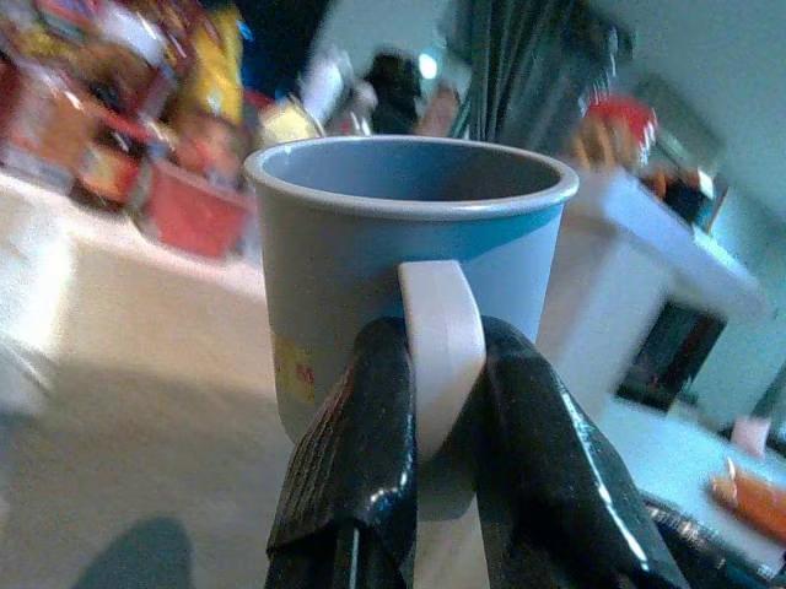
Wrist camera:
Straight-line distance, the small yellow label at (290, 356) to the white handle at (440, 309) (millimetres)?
61

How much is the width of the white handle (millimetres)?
11

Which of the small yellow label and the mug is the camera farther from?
small yellow label

